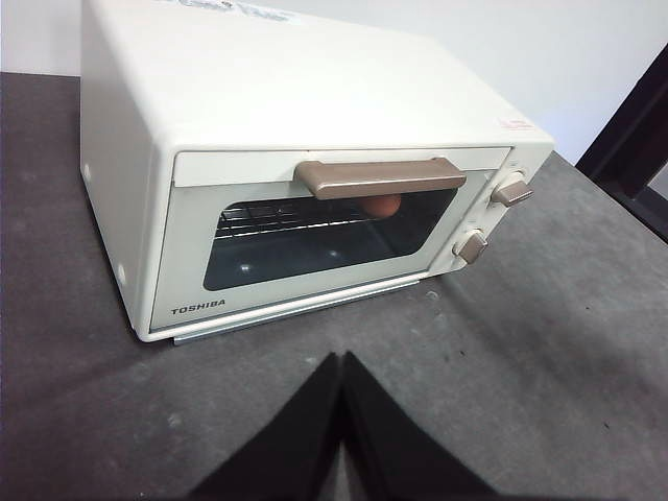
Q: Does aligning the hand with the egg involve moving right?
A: yes
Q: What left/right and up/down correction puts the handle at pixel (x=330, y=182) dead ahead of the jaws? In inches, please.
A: 0.3 inches left and 0.4 inches up
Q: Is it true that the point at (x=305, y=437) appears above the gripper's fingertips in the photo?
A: no
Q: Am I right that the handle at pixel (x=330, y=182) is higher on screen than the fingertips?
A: yes
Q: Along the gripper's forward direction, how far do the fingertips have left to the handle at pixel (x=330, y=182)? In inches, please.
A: around 7.0 inches
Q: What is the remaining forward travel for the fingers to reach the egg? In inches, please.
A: around 10.6 inches
